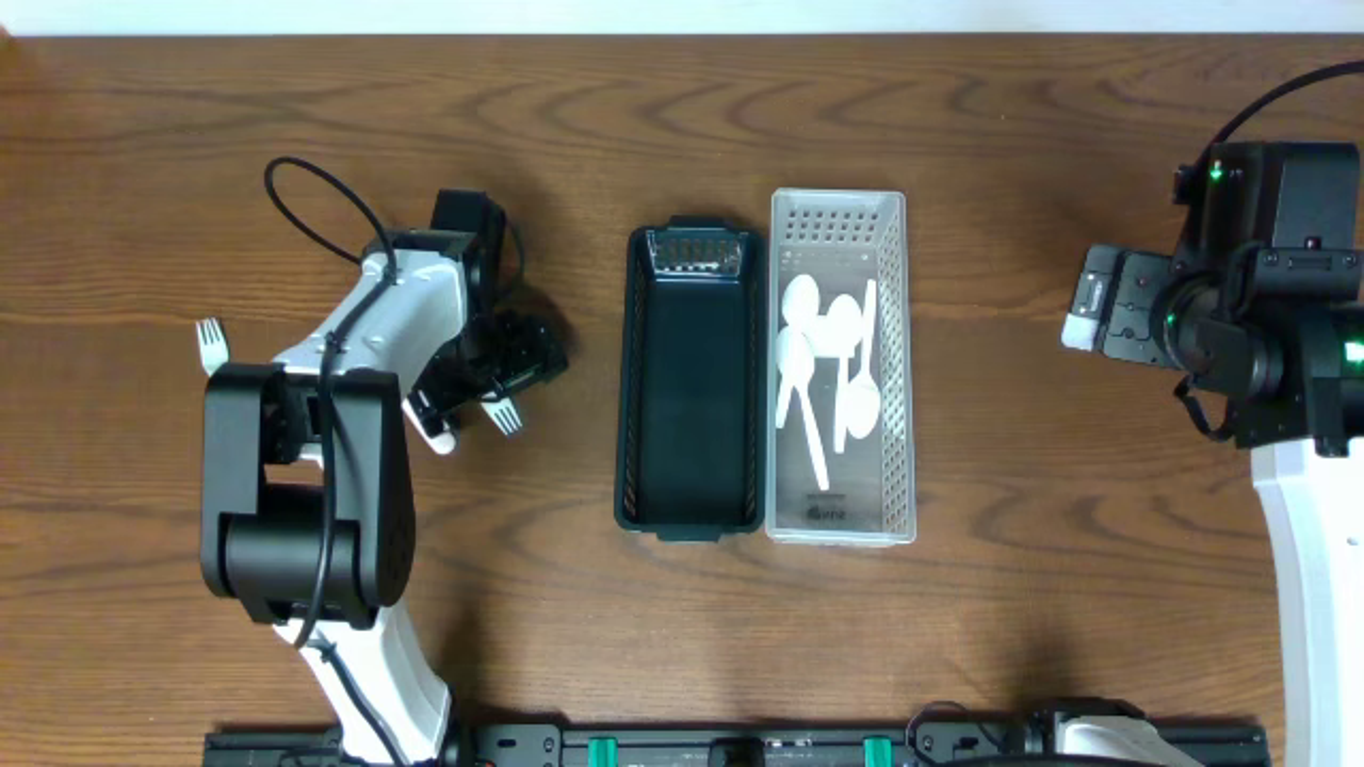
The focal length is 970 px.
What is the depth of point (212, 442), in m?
0.490
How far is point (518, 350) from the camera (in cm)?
85.3
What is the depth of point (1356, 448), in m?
0.400
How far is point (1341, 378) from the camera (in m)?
0.404
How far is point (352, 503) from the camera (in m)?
0.489
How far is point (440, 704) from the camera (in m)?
0.684
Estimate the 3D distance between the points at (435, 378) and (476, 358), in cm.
6.5
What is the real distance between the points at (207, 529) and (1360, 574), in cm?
52.4
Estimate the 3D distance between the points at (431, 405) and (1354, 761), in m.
0.692
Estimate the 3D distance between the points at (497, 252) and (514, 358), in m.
0.103
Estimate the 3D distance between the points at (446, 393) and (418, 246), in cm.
19.6
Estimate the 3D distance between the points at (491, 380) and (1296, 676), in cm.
60.9
